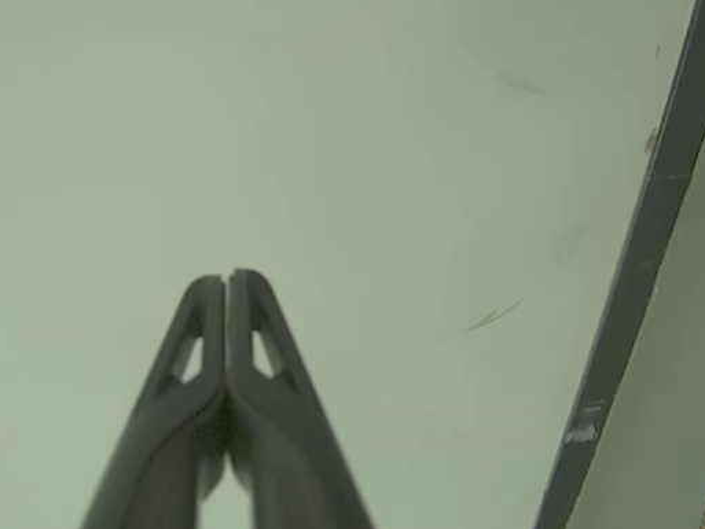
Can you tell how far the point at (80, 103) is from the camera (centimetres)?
I'd estimate 48.2 centimetres.
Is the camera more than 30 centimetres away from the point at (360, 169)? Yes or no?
Yes
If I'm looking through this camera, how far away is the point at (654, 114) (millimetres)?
Maybe 644 millimetres.
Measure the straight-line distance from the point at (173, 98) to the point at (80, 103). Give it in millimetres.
About 71 millimetres apart.
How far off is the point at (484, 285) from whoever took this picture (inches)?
Maybe 27.9 inches.
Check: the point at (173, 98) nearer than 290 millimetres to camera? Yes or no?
No
